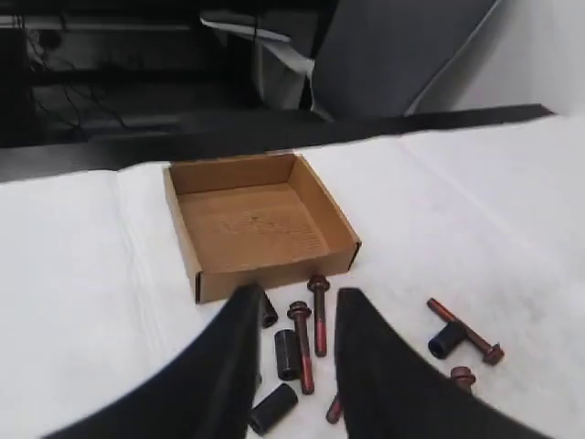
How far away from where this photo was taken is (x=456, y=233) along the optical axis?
0.511 m

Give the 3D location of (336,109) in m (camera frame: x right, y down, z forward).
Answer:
(0.120, -0.251, 1.247)

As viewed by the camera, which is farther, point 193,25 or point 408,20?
point 193,25

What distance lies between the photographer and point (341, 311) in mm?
107

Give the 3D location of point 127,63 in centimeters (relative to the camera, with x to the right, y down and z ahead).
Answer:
(-78.1, -64.2, 214.0)

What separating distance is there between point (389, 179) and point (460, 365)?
260 mm

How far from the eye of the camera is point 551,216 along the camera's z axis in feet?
1.872

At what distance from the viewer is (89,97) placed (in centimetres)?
198.7

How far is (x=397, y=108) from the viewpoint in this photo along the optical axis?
100.3 centimetres

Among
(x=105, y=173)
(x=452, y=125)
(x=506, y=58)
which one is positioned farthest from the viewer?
(x=506, y=58)

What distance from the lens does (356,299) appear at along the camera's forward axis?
4.25 inches

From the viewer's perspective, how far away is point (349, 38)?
1.155m

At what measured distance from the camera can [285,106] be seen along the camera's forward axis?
1904 millimetres

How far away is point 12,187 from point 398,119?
1.756 ft

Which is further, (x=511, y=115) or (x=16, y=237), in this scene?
(x=511, y=115)

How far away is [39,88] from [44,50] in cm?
32.4

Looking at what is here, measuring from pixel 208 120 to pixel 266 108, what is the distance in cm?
89.2

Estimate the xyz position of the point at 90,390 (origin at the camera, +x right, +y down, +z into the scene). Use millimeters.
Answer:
(-139, 130, 311)

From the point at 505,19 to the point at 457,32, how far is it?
12.1 cm

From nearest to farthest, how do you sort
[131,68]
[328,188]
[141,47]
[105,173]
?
[105,173] < [328,188] < [131,68] < [141,47]

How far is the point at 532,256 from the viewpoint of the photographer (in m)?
0.500

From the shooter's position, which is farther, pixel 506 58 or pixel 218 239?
pixel 506 58

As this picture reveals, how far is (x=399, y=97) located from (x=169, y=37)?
1.857 meters
